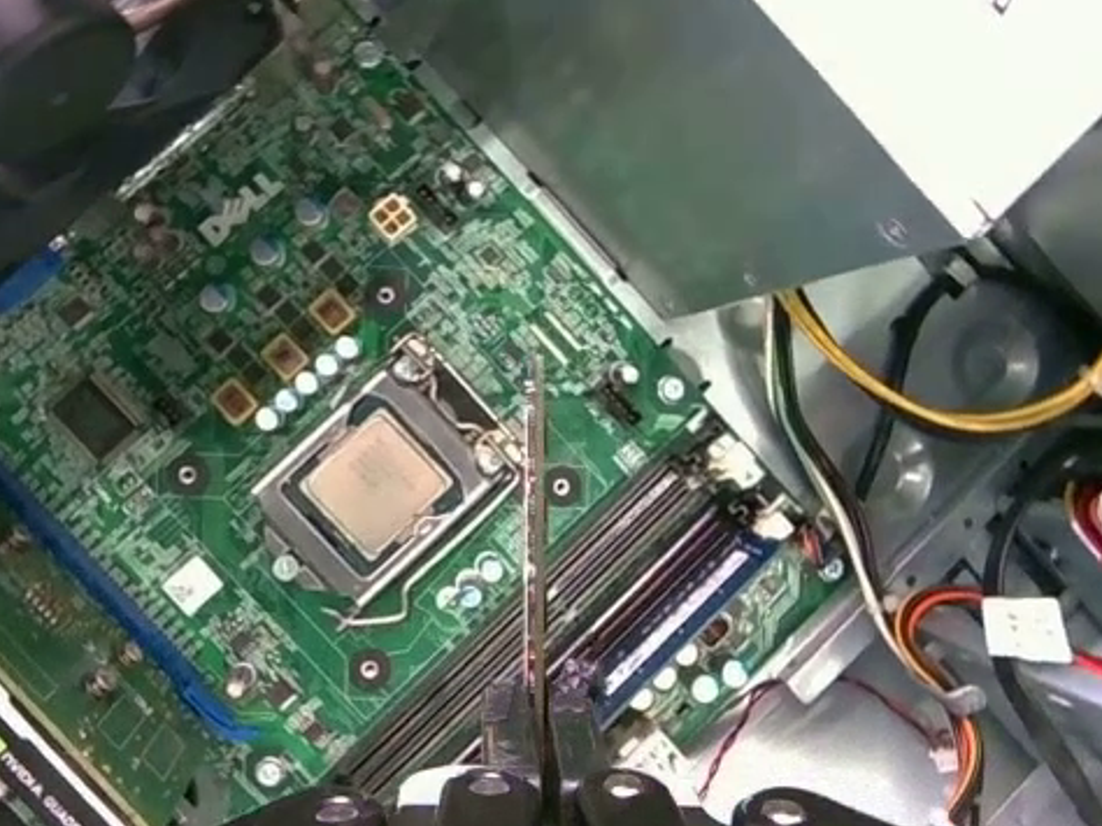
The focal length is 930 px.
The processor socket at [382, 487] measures 6.6 cm across.
